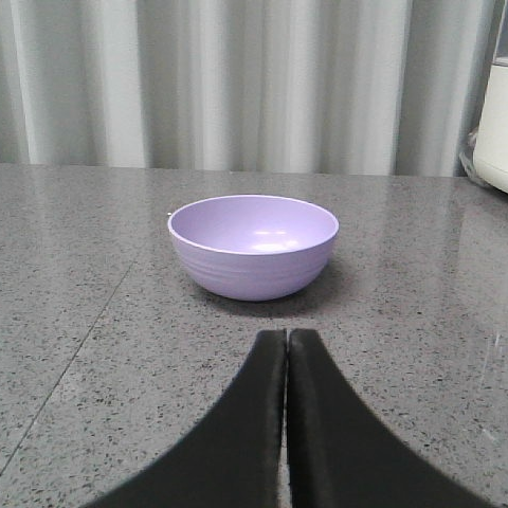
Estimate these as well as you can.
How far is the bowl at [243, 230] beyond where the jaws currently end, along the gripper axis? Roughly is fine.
That'd be 34cm.
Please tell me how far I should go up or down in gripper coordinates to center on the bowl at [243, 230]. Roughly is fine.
It's 9cm down in the gripper's frame.
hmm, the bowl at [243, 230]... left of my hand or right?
Confirmed: left.
